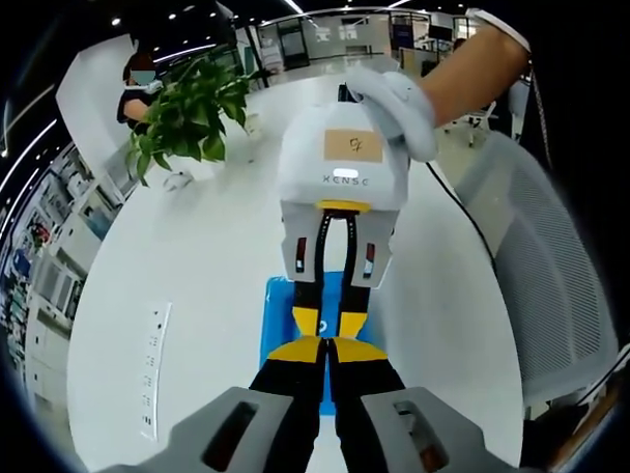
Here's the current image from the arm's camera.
Which one is farther, camera-wise: the spot at column 373, row 146 or the spot at column 274, row 227? The spot at column 274, row 227
Which lies at a shorter distance from the camera: the spot at column 408, row 263 or the spot at column 346, row 112? The spot at column 346, row 112
need distance the spot at column 413, row 291 to the spot at column 401, row 85
Round it. 27 centimeters
Is the spot at column 401, row 85 or is the spot at column 419, row 271 the farther one from the camera? The spot at column 419, row 271
Compute the norm of the vector from the spot at column 419, row 271 to the spot at column 346, row 112. Round it. 27 centimeters
how far between the spot at column 408, row 263 and the spot at column 274, row 227
Round it. 25 centimeters
What's the z-distance of the spot at column 413, row 291 from the camera? Round it. 28 centimeters
